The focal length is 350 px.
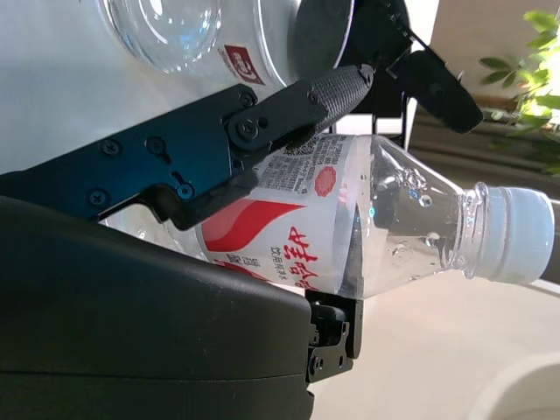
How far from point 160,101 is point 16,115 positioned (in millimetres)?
62

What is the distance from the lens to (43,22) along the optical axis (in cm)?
12.2

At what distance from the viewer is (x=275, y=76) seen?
0.120m

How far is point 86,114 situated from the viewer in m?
0.140

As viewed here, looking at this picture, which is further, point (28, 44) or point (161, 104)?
point (161, 104)

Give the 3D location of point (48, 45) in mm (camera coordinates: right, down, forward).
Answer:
(-87, -61, 125)

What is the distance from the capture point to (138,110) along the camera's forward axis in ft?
0.524

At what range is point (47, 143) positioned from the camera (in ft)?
0.431

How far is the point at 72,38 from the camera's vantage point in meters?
0.130

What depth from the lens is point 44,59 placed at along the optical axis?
124 mm

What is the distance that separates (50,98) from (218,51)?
0.067 meters

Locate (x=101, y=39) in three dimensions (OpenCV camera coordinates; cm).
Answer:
(-7.6, -7.0, 14.0)

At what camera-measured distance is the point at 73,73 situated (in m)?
0.133
